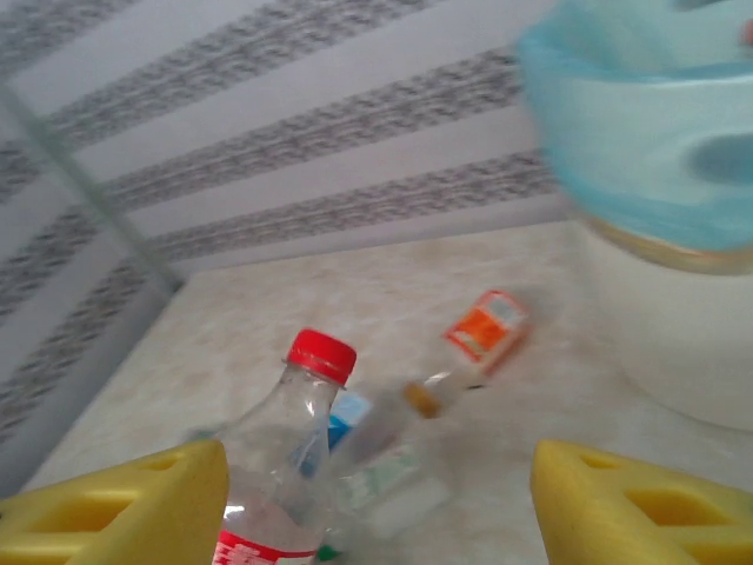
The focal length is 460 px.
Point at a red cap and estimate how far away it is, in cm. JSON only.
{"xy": [318, 352], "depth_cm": 20.8}
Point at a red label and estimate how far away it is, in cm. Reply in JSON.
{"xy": [244, 547], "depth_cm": 19.3}
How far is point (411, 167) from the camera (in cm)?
65.5
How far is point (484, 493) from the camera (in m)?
0.406
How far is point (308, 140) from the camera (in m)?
0.672
